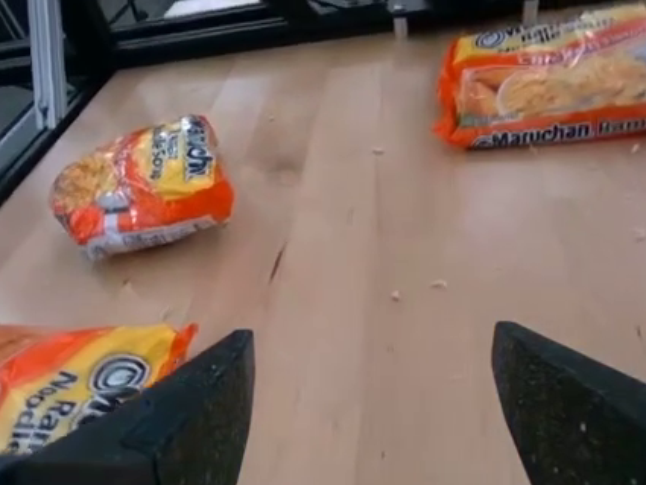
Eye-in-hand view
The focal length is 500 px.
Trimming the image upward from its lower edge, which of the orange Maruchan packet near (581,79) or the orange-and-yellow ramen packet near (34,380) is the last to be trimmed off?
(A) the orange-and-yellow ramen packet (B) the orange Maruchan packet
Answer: B
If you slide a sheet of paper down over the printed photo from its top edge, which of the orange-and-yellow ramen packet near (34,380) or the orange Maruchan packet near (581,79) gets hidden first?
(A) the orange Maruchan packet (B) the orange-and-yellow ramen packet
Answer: A
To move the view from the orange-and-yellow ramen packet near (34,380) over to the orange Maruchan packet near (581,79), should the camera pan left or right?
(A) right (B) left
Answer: A
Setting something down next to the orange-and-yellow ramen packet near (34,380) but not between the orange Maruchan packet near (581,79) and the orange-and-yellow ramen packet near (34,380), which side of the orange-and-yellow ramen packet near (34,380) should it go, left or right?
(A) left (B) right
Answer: A
